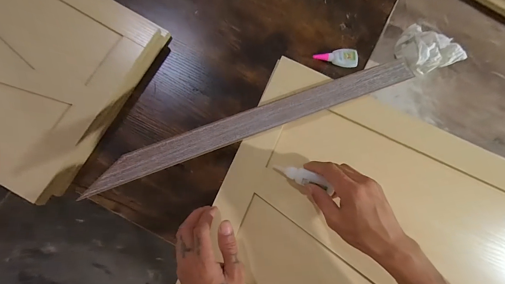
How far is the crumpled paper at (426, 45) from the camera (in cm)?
53.7
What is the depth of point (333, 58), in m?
0.536
